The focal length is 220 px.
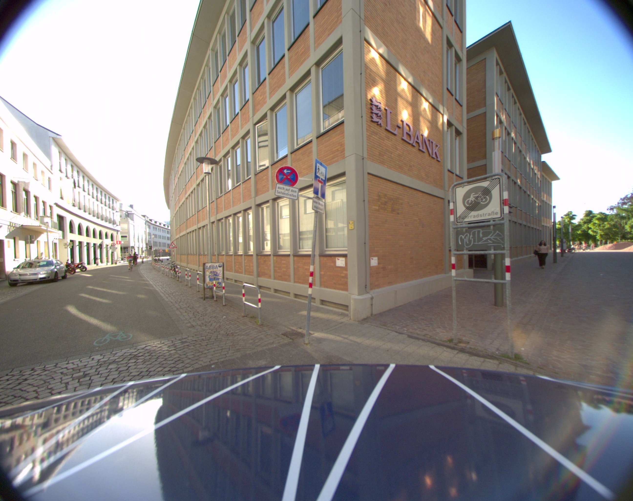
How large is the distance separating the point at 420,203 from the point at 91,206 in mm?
55402

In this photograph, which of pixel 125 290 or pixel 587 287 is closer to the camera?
pixel 587 287

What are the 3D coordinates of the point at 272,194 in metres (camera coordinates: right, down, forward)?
(-0.72, -0.92, 3.51)

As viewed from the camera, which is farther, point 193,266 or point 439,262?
point 193,266

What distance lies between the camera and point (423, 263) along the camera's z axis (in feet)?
24.0

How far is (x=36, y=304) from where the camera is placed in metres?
7.82

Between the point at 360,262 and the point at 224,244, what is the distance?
8974 millimetres

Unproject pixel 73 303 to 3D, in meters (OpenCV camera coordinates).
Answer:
(-8.45, 1.74, 7.69)

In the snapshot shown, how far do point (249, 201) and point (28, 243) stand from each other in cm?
1912

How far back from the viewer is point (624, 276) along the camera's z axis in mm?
10025

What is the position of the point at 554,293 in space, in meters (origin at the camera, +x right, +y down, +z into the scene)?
(7.90, 1.36, 7.41)

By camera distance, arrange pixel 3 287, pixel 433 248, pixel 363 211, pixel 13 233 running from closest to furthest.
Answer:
pixel 363 211, pixel 433 248, pixel 3 287, pixel 13 233

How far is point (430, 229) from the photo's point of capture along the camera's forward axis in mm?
7782

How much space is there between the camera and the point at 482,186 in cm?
1394

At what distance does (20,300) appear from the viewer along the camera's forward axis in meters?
8.64

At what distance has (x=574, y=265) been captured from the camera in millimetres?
15090

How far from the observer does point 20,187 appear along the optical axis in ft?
57.3

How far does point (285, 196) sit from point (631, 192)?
341 ft

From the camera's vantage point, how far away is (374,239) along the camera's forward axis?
5.60m

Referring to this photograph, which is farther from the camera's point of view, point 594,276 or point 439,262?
point 594,276

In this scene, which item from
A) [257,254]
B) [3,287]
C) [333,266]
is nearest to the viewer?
[333,266]

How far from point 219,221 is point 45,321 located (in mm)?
7647

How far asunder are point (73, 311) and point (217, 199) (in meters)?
7.72
